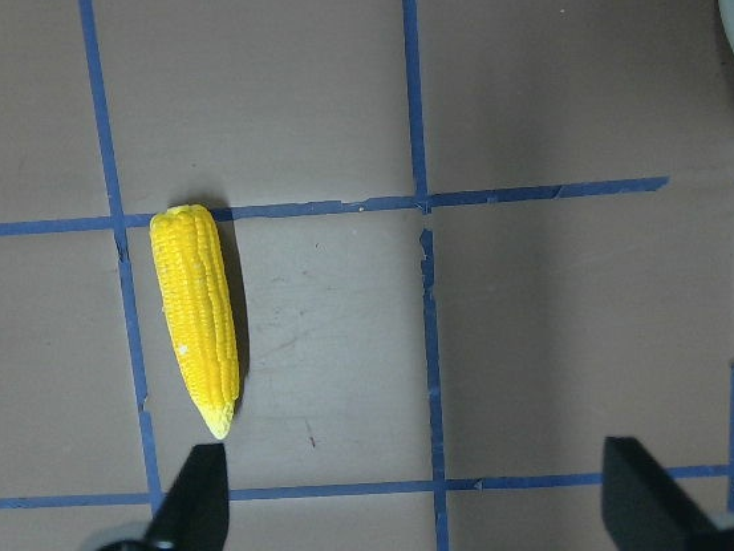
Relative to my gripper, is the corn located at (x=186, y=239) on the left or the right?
left

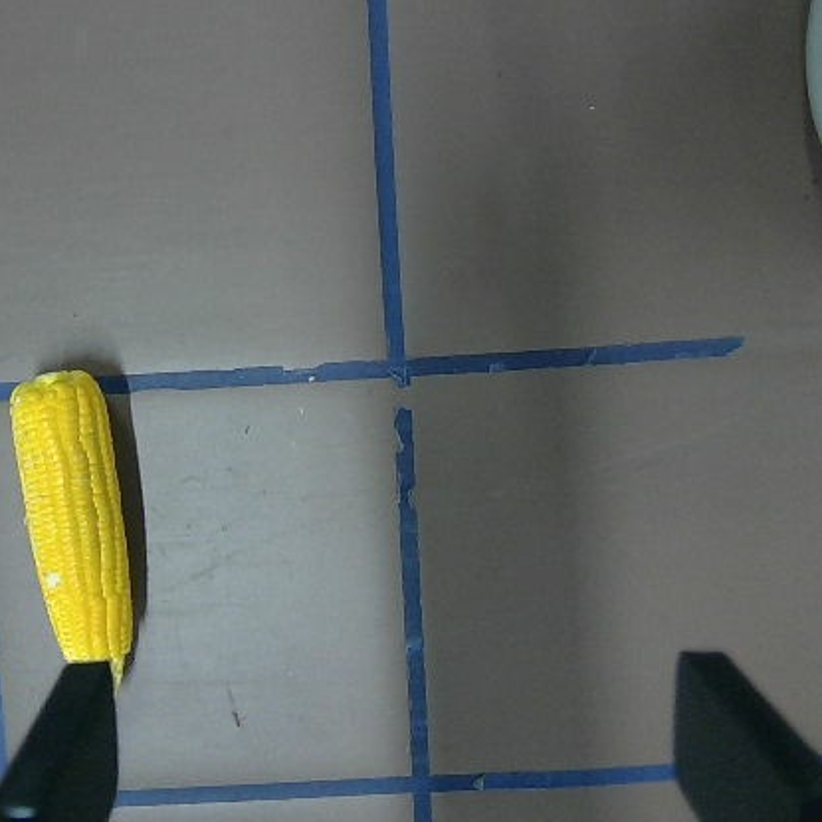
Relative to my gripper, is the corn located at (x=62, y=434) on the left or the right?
left

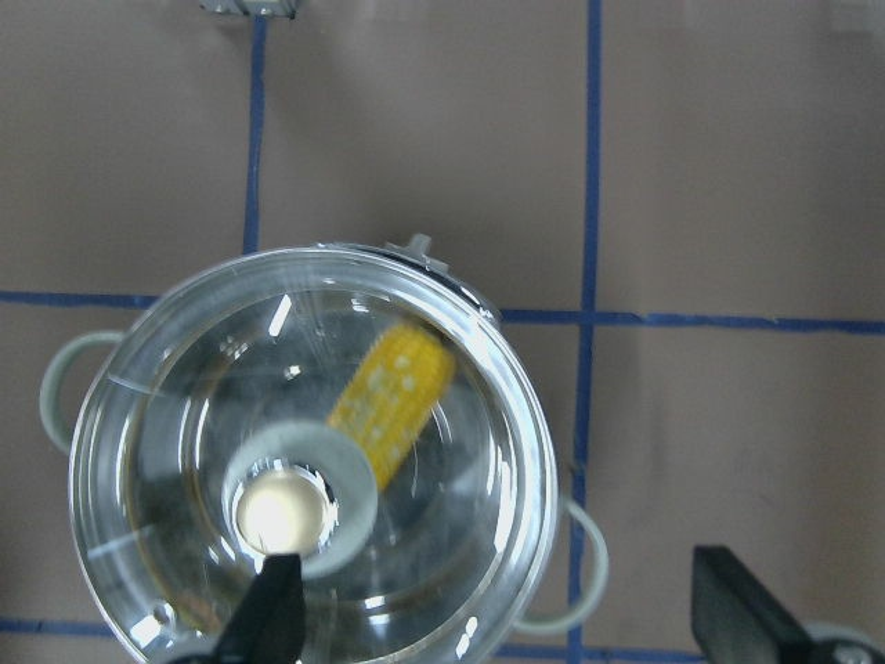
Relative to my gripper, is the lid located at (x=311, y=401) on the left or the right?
left

